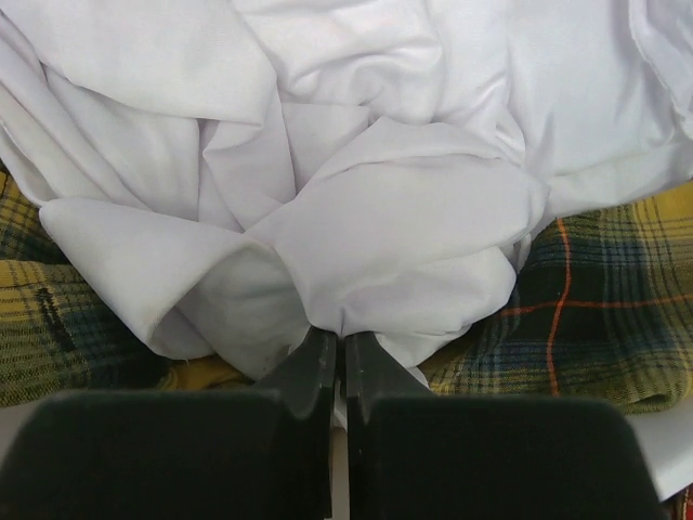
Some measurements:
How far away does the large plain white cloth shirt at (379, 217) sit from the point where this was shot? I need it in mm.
About 127 millimeters
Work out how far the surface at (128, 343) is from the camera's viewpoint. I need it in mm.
About 122 millimeters
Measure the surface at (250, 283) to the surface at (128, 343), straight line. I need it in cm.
About 3.9 centimeters
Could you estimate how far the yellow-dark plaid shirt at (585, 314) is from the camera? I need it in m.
About 0.158 meters
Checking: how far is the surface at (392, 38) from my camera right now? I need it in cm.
About 13.3 centimeters
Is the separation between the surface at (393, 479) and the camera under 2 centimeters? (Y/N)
N
